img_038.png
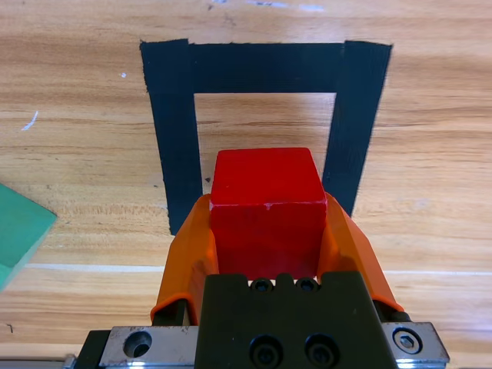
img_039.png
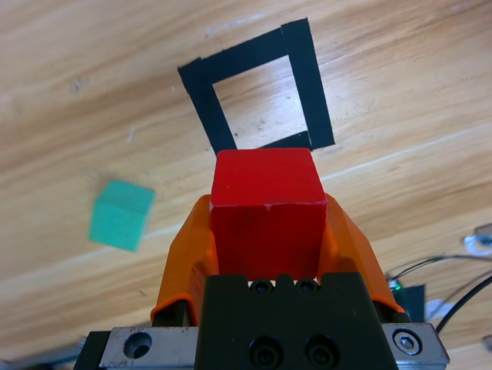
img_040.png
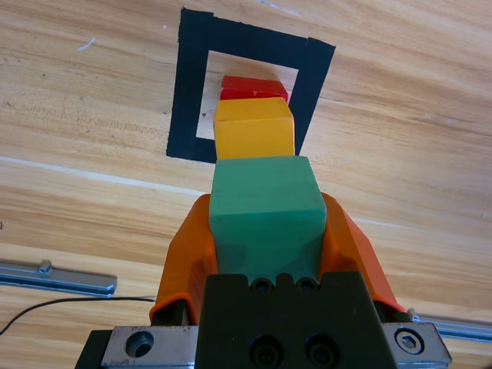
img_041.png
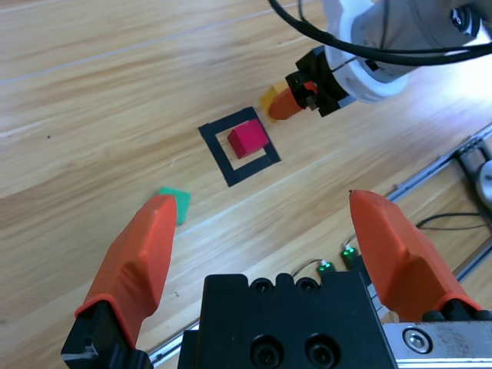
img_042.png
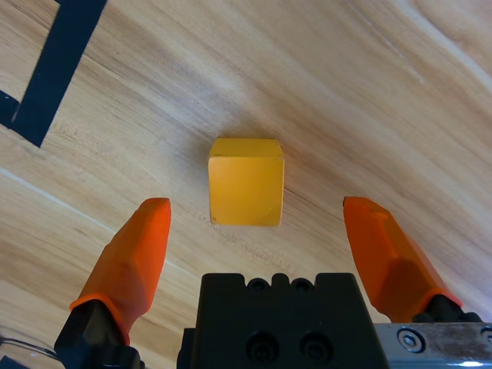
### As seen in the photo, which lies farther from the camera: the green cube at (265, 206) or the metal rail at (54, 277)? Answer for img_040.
the metal rail

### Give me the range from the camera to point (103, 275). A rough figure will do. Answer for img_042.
9 centimetres

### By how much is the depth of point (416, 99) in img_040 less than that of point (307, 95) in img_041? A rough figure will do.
11 centimetres

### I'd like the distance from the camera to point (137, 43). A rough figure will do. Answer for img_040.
20 centimetres

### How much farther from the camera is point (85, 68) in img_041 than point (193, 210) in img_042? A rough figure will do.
22 centimetres

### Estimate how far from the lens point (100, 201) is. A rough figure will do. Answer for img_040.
26 centimetres

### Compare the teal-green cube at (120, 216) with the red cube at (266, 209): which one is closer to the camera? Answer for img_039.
the red cube

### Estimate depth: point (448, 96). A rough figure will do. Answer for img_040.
22 centimetres

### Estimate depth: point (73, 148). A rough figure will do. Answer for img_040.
23 centimetres

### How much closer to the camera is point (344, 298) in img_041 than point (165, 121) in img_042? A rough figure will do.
11 centimetres

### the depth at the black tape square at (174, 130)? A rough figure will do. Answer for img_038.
14 centimetres

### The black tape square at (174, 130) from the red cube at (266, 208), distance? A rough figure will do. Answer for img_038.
7 centimetres

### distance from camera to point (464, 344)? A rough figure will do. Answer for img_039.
40 centimetres

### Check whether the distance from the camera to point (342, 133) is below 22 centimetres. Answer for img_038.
yep

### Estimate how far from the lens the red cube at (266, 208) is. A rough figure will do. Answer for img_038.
10 centimetres

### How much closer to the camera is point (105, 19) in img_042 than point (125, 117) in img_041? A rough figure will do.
27 centimetres

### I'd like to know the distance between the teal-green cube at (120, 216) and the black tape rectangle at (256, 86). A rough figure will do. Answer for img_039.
15 centimetres

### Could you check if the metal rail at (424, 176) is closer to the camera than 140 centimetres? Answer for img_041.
yep

